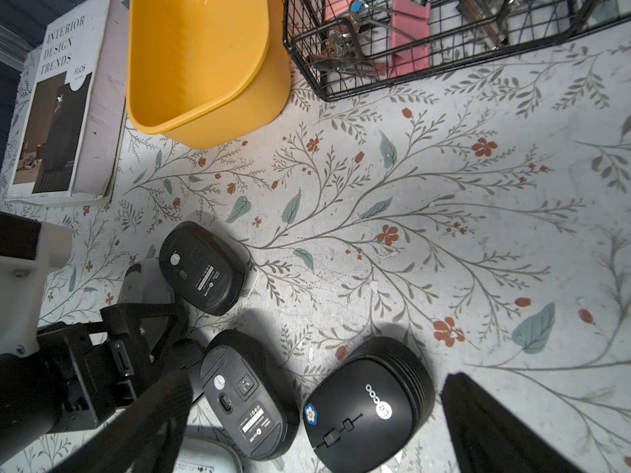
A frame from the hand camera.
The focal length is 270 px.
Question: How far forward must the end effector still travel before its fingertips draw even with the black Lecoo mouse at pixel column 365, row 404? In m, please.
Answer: 0.047 m

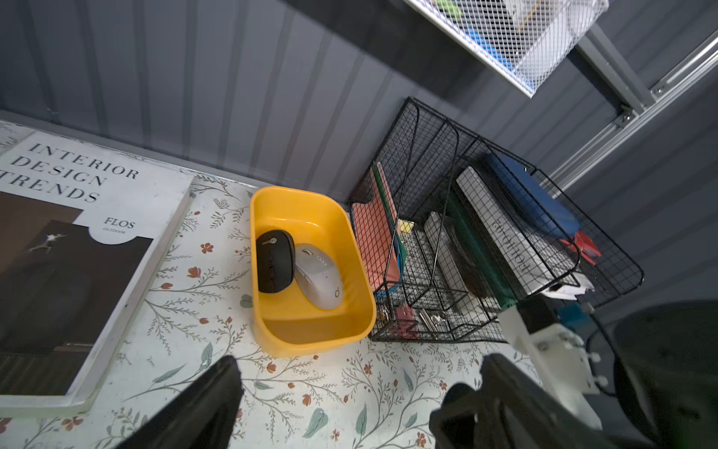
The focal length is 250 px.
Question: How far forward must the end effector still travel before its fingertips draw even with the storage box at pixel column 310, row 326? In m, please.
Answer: 0.194 m

